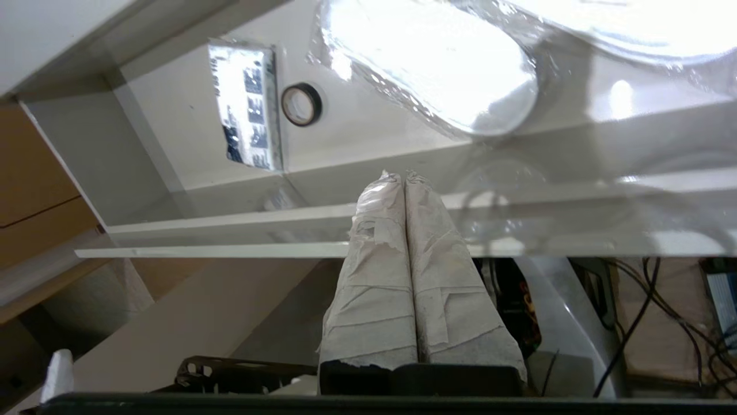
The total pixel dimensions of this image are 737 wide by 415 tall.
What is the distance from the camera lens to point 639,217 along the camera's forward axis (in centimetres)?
25.8

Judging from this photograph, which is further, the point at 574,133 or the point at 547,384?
the point at 547,384

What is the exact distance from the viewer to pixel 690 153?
0.980 feet

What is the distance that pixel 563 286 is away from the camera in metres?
0.67

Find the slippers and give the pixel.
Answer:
[426, 57]

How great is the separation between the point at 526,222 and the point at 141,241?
602mm

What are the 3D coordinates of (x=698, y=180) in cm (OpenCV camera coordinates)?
(23.7, -1.8, 26.5)

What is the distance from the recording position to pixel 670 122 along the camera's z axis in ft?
1.14

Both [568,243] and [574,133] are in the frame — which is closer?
[568,243]

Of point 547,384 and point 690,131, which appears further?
point 547,384

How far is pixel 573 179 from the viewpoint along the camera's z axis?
0.32 meters

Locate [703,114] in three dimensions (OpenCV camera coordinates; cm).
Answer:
(31.2, -8.5, 34.5)

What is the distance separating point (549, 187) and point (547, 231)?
0.07 metres

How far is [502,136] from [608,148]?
0.12m

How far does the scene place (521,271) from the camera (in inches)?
27.58

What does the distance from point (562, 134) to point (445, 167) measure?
0.428ft

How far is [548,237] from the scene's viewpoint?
275 mm

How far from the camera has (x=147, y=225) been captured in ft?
2.18
